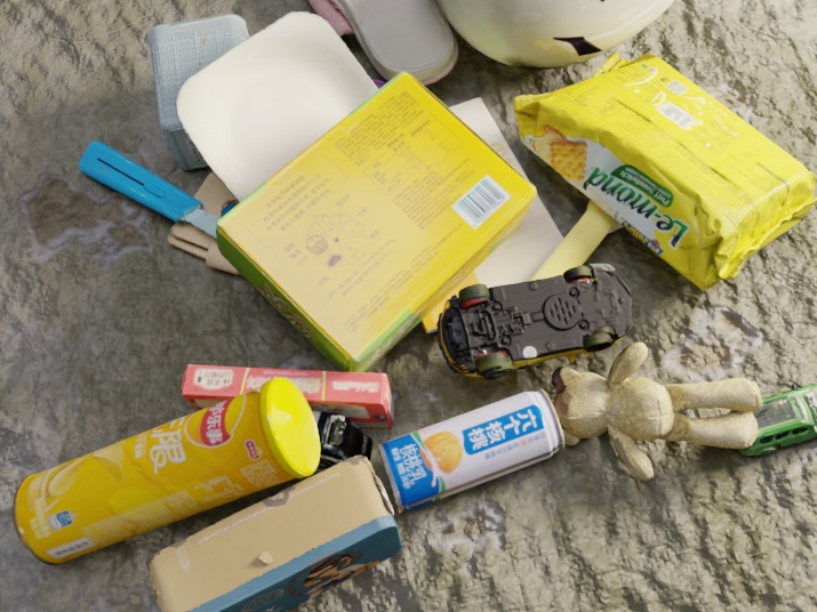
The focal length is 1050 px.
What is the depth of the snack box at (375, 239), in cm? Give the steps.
Endpoints: (280, 314), (471, 130)
Actual span ~ 21.3 cm
Span in the image = sqrt((471 - 280)**2 + (314 - 130)**2) = 265 px
Depth = focal length * actual span / span in the image = 1050 * 21.3 / 265 = 84.4 cm
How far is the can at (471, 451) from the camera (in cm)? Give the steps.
Endpoints: (387, 479), (557, 417)
Actual span ~ 13.7 cm
Span in the image = sqrt((557 - 387)**2 + (479 - 417)**2) = 181 px
Depth = focal length * actual span / span in the image = 1050 * 13.7 / 181 = 79.5 cm
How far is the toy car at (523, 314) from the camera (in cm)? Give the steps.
Endpoints: (437, 338), (632, 303)
Actual span ~ 15.4 cm
Span in the image = sqrt((632 - 437)**2 + (338 - 303)**2) = 198 px
Depth = focal length * actual span / span in the image = 1050 * 15.4 / 198 = 81.7 cm
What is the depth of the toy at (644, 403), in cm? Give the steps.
Endpoints: (553, 402), (763, 402)
Actual span ~ 15.9 cm
Span in the image = 763 - 553 = 210 px
Depth = focal length * actual span / span in the image = 1050 * 15.9 / 210 = 79.5 cm
